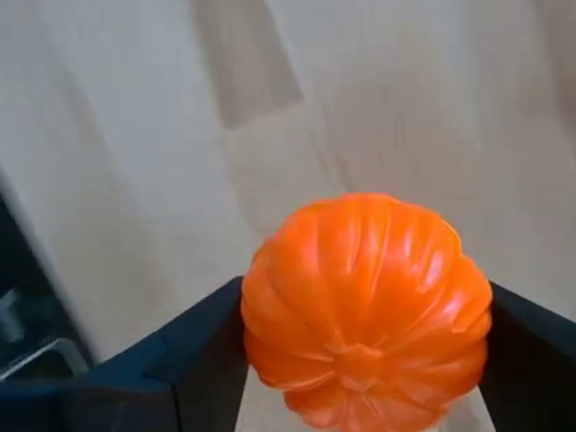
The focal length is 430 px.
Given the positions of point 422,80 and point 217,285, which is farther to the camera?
point 217,285

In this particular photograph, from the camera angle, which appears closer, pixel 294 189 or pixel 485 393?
pixel 485 393

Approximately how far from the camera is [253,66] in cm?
16.6

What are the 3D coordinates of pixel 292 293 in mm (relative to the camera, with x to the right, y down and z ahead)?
(1, 14, 79)

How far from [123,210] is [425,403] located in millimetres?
153

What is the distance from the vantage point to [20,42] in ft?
0.60

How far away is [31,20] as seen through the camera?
18.1 centimetres

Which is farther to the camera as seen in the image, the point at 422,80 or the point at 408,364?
the point at 422,80

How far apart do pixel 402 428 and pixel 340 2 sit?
0.14 m

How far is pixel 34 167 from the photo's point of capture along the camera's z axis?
0.20 m

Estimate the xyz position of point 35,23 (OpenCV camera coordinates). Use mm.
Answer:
(-101, -77, 181)

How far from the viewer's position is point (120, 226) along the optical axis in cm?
19.3

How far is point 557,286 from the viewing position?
0.16 m

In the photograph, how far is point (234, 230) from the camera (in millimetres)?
182

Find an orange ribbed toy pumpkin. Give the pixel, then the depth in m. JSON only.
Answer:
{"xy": [362, 312], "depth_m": 0.076}

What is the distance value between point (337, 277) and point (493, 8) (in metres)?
0.12

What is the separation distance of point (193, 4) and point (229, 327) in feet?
0.44

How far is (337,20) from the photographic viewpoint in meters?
0.16
